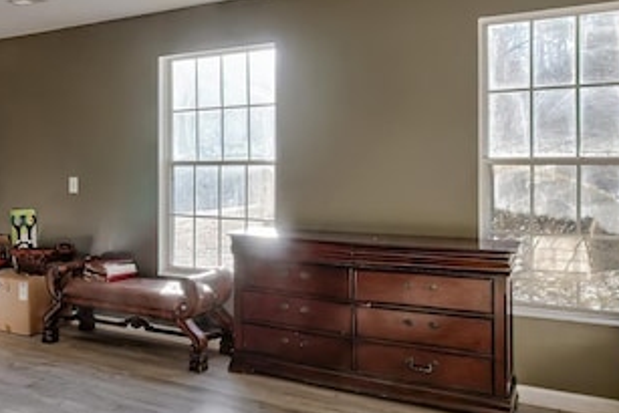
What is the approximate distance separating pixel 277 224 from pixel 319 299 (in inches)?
31.3

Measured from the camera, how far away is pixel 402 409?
3.52 metres

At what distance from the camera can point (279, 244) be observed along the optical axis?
379cm

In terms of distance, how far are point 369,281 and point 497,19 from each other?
1580mm

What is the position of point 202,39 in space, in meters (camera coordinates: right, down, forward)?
(-0.76, -1.18, 4.47)

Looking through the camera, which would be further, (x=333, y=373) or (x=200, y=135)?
(x=200, y=135)

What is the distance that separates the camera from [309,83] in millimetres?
4164

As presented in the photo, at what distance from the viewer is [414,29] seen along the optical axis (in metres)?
3.86

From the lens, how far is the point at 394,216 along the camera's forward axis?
13.2 feet

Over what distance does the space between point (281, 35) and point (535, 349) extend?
2322 mm

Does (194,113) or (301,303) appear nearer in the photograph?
(301,303)

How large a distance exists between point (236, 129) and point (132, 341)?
66.7 inches

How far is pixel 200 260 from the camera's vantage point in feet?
15.4

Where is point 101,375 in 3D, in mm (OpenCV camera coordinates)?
(-1246, 1011, 3841)

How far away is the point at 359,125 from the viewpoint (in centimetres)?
405

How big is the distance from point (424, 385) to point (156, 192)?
230 centimetres

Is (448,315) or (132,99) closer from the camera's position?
(448,315)

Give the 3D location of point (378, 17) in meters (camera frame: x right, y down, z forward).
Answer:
(0.39, -1.13, 3.94)

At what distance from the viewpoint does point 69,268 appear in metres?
4.40

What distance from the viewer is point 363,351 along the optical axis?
144 inches

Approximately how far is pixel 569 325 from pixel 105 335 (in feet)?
9.89
